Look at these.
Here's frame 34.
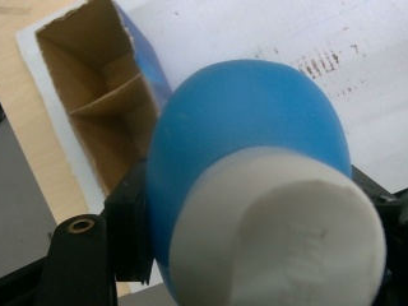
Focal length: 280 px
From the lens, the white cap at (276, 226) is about 5cm away.
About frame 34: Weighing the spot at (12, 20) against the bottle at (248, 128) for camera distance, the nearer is the bottle at (248, 128).
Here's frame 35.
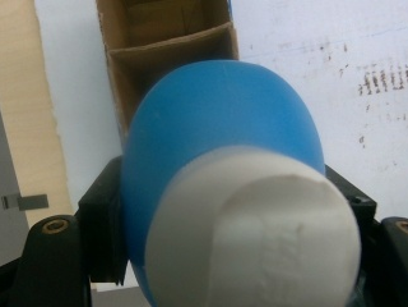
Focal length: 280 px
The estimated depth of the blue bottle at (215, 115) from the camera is 7cm.
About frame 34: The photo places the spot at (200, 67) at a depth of 46cm.
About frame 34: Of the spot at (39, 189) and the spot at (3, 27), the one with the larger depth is the spot at (39, 189).
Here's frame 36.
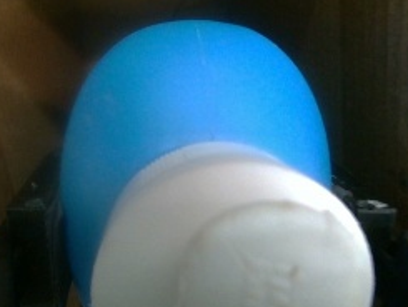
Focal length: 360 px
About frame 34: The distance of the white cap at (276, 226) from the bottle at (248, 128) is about 3cm.
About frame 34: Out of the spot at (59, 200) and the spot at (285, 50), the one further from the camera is the spot at (59, 200).
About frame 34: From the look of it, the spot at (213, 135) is 7cm from the camera.
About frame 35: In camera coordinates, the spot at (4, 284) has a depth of 6cm.
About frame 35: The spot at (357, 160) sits 40cm from the camera.
